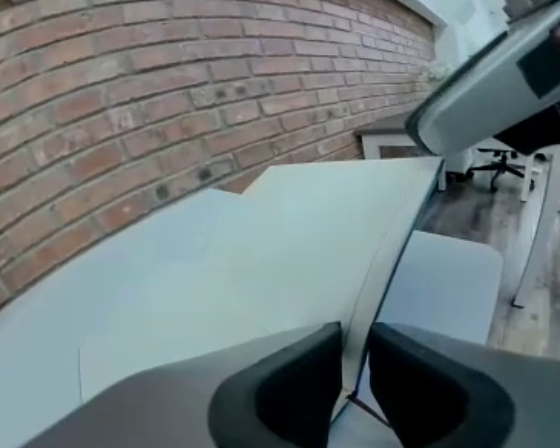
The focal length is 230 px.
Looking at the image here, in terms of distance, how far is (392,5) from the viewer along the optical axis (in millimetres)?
933

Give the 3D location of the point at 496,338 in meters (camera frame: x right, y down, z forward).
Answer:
(0.851, 0.512, 0.636)

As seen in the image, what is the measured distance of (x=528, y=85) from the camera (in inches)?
1.82

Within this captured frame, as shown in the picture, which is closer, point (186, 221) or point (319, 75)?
point (186, 221)

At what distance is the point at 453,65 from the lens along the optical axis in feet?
4.572

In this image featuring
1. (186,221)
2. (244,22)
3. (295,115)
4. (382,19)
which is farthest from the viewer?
(382,19)

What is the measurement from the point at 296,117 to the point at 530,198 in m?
2.001

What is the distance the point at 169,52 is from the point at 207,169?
301mm

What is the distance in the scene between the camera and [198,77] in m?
0.542

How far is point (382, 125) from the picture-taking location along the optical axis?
35.69 inches

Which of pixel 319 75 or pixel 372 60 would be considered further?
pixel 372 60

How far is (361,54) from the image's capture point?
876mm

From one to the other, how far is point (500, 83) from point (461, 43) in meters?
2.471

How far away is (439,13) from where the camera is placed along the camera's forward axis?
1077mm

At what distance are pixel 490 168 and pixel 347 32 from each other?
1895 millimetres

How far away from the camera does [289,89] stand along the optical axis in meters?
0.706

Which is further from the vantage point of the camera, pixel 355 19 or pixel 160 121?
pixel 355 19

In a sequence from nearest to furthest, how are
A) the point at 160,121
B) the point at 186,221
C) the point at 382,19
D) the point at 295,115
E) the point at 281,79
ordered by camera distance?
1. the point at 186,221
2. the point at 160,121
3. the point at 281,79
4. the point at 295,115
5. the point at 382,19

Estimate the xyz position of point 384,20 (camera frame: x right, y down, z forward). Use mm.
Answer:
(489, -1133, 923)

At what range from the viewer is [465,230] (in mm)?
1219

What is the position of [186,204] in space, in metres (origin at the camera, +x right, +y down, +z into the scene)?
(-0.213, -0.042, 0.542)

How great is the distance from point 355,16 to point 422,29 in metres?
1.003

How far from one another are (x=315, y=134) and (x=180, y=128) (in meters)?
0.462
